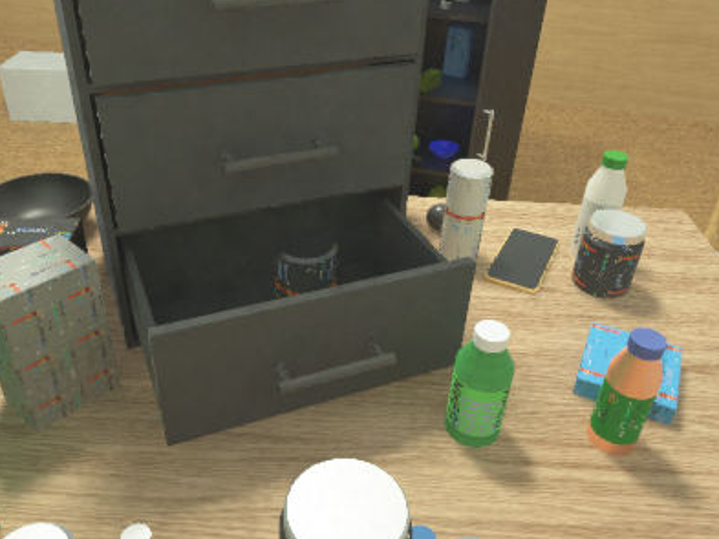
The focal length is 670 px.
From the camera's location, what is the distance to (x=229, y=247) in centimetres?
78.0

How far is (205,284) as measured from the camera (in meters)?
0.794

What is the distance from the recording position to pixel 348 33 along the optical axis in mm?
632

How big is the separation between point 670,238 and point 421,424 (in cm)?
54.4

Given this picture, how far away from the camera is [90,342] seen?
0.634 meters

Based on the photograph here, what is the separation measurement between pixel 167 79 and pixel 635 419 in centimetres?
52.3

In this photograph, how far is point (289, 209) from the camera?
787 millimetres

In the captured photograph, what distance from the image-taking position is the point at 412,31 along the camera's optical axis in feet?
2.166

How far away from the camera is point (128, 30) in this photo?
0.547 metres

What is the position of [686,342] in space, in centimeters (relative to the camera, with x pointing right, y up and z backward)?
(37.9, -8.5, -79.8)

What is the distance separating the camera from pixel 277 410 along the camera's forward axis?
2.126ft

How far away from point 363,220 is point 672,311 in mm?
398

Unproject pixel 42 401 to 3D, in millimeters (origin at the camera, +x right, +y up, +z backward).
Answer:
(-299, -124, -619)

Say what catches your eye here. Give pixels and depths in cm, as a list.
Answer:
- jar (610, 253): 81.8 cm
- can (465, 209): 85.7 cm
- box (44, 327): 58.7 cm
